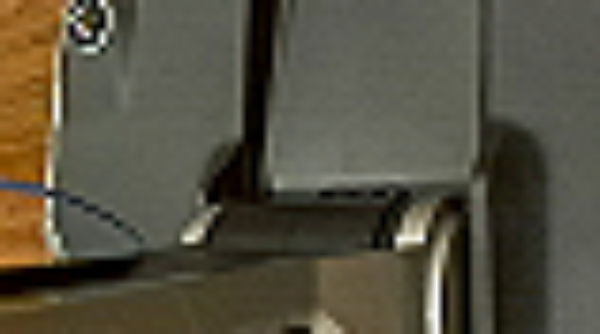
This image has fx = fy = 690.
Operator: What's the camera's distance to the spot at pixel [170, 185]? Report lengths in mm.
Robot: 581 mm
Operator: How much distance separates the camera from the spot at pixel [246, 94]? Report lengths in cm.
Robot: 56.0 cm
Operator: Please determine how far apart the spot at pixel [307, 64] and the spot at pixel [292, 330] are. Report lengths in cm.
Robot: 29.9 cm
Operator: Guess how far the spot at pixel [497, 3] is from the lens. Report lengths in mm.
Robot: 466 mm
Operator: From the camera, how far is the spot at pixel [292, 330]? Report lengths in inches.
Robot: 12.8 in
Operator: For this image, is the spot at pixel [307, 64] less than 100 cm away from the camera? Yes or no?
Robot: yes
